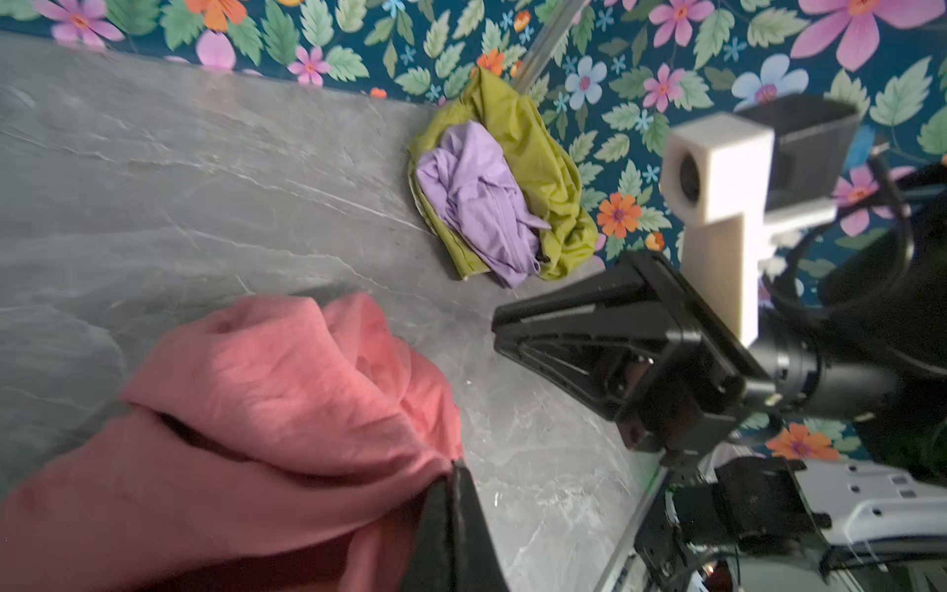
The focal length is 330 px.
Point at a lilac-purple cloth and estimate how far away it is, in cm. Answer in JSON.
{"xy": [465, 177], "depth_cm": 45.3}
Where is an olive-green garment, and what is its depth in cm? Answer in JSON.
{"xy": [544, 169], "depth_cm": 51.1}
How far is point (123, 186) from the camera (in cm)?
29.9
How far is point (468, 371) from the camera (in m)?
0.392
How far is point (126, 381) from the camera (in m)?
0.237
